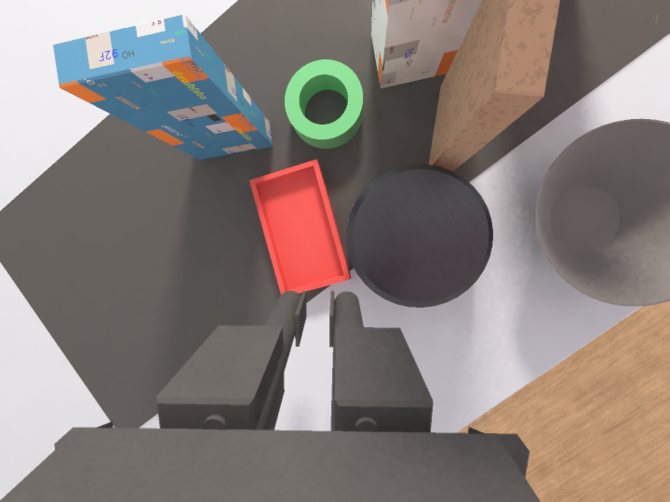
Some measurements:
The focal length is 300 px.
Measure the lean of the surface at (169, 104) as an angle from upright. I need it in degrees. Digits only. 0
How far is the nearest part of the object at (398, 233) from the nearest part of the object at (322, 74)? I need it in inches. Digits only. 1.5
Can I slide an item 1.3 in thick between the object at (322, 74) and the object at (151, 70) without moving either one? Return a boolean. False
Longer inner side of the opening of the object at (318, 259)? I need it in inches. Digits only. 3.0
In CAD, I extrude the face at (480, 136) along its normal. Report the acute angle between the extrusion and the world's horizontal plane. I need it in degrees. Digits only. 0
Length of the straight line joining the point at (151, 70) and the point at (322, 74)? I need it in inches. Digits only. 4.2
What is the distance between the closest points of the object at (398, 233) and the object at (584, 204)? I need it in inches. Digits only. 0.8
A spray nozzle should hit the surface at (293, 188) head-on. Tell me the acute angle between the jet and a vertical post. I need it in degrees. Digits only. 0
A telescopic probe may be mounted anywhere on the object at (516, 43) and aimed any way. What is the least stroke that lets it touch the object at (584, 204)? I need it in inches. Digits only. 1.6
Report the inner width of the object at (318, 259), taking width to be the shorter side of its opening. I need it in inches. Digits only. 1.7
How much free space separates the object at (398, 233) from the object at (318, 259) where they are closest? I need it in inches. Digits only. 0.2
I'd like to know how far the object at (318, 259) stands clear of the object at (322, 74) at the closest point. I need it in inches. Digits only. 0.4
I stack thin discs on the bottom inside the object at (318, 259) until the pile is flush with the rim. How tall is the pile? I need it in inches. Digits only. 0.3
